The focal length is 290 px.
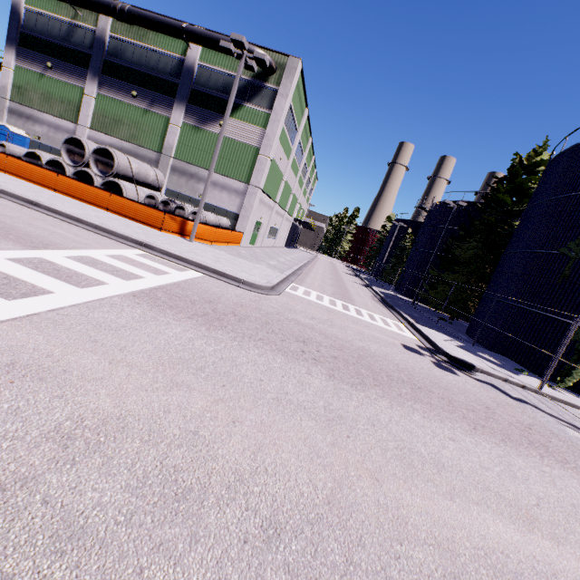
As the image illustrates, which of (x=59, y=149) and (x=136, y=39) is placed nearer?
(x=136, y=39)

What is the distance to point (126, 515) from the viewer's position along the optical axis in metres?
2.32

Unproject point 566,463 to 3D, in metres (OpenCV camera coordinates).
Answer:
(5.80, 3.64, 6.07)

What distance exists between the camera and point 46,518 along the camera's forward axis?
2.12 meters

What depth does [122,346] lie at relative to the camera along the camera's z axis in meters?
4.56

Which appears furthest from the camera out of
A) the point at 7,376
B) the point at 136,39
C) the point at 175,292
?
the point at 136,39

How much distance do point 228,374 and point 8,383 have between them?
2.68 meters

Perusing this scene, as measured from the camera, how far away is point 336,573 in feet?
8.02

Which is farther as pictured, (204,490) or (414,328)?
(414,328)

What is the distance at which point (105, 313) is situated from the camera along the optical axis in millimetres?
5422

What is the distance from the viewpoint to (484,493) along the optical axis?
13.6 feet

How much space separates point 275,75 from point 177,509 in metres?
27.6

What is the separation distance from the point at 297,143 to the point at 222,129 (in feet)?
60.8

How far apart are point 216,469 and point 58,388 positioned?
6.71 feet

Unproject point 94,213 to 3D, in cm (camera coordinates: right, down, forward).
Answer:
(-959, -376, 1424)

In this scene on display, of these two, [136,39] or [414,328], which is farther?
[136,39]

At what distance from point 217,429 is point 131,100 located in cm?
3004

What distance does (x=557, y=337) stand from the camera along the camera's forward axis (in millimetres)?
13578

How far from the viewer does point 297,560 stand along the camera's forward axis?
2.43 metres

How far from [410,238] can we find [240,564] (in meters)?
54.3

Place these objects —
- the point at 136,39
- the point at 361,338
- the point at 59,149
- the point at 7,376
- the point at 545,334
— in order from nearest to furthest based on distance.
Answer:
the point at 7,376 → the point at 361,338 → the point at 545,334 → the point at 136,39 → the point at 59,149

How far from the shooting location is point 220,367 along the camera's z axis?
4.98 meters

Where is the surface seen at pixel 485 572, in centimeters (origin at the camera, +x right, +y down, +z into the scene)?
(198, 286, 294)
